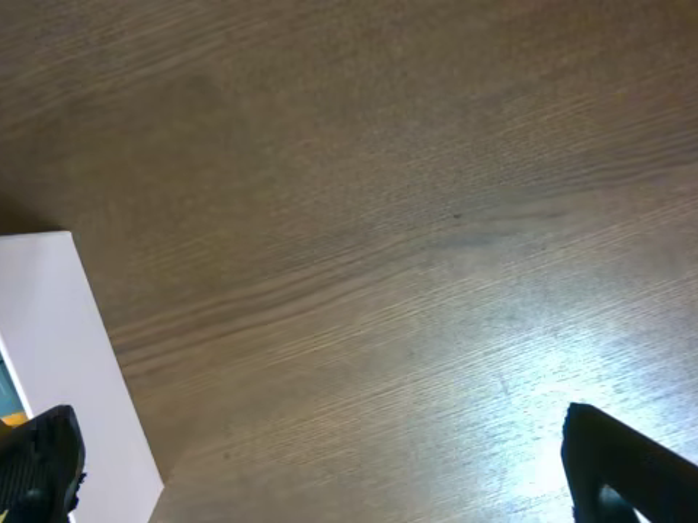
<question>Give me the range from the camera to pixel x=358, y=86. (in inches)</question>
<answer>About 11.9 in from the camera.</answer>
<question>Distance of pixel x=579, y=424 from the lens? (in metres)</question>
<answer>It's roughly 0.092 m from the lens.</answer>
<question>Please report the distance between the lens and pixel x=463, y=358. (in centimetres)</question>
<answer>That's 33.0 cm.</answer>
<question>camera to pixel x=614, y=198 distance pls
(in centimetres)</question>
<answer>Maybe 33.3 cm.</answer>
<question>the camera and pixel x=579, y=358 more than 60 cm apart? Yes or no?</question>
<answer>No</answer>
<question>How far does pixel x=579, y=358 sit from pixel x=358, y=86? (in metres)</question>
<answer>About 0.240 m apart.</answer>
